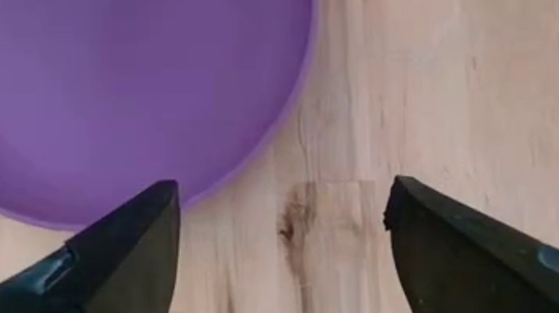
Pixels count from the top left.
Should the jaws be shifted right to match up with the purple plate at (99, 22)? No
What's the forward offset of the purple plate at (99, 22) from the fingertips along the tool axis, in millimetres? 150 mm
